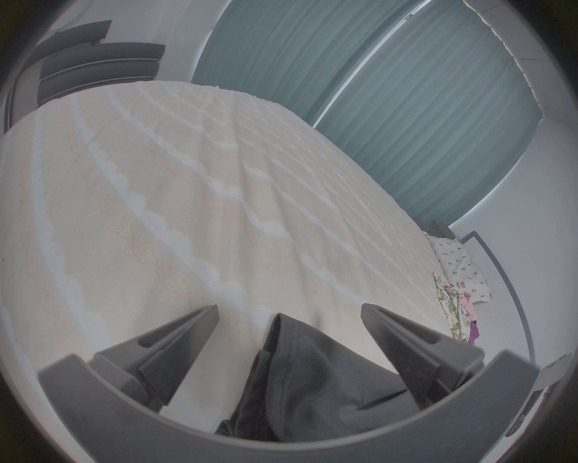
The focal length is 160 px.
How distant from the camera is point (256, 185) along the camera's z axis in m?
0.192

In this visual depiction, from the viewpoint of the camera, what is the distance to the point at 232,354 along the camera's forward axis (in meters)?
0.079

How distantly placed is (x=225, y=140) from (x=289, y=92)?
1412 millimetres

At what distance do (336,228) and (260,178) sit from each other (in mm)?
136

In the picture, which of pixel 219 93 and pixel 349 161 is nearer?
pixel 219 93

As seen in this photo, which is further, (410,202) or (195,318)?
(410,202)

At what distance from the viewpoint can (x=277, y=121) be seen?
498 mm

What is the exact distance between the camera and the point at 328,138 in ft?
4.144

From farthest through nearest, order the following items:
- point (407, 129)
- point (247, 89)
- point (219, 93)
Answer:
point (247, 89)
point (407, 129)
point (219, 93)

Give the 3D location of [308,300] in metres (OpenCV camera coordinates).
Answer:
(0.018, 0.063, 0.135)

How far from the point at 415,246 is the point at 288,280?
2.403 ft

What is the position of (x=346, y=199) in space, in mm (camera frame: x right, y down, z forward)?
(140, -77, 358)

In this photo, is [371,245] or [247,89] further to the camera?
[247,89]

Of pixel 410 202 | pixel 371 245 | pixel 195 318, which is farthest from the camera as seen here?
pixel 410 202

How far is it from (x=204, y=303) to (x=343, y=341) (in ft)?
0.419

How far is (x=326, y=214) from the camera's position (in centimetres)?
25.2

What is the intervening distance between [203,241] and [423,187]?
6.024 feet

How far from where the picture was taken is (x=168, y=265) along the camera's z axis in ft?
0.288

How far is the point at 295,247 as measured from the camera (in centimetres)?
16.5

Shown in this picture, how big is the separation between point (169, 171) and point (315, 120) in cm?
146.2

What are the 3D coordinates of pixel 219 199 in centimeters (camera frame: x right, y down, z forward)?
(-6.8, -3.2, 14.4)

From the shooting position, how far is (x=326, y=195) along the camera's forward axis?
29.6 cm

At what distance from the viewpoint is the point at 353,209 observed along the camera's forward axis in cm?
34.3
